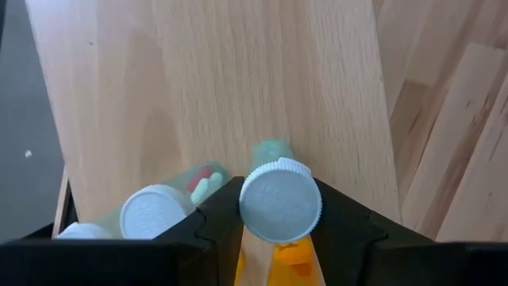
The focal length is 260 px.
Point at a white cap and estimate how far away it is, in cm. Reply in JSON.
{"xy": [279, 195], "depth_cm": 8.1}
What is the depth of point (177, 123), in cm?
14.8
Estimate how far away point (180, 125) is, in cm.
14.8
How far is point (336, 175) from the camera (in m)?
0.140
